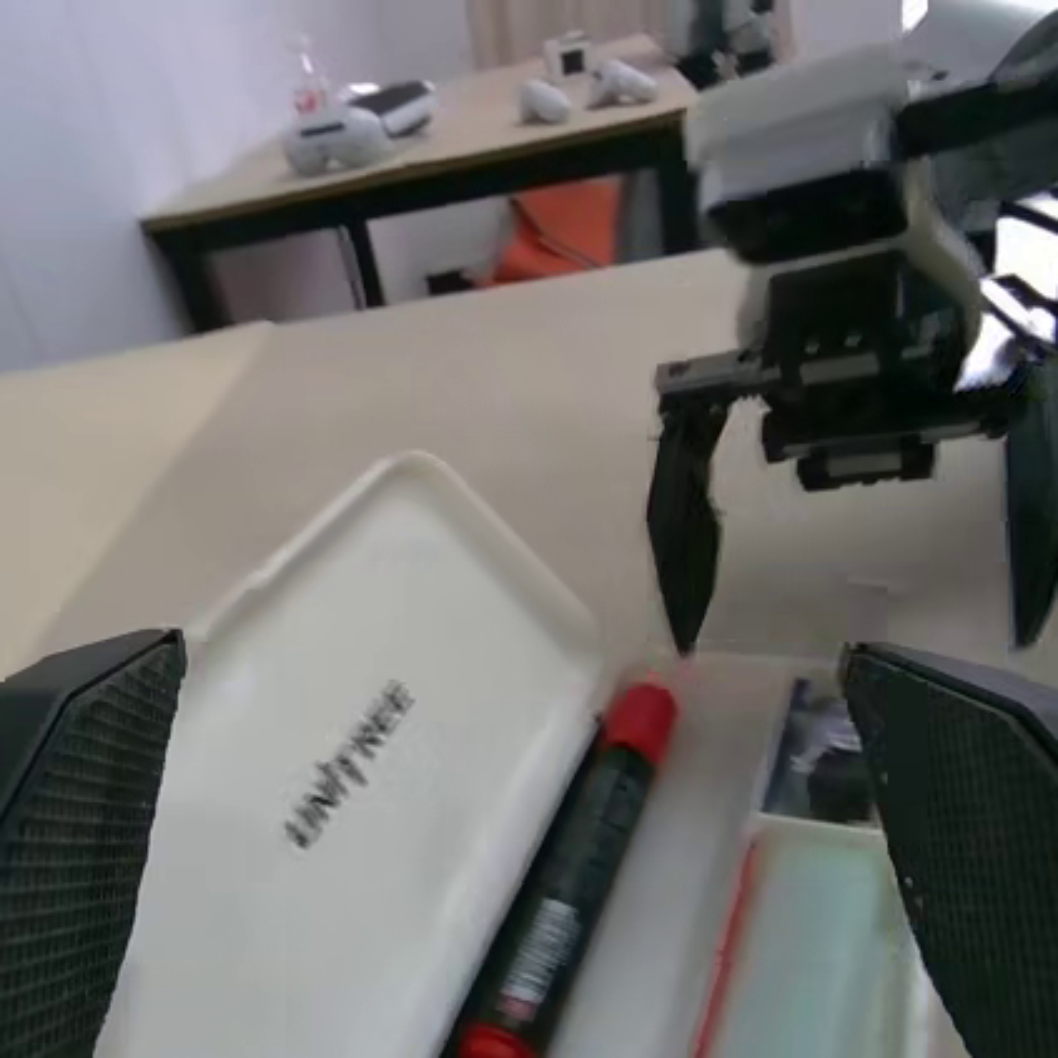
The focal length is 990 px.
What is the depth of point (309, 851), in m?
0.217
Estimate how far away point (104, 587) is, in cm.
47.1
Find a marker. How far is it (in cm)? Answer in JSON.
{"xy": [505, 1046], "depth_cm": 20.8}
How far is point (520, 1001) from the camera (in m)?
0.213
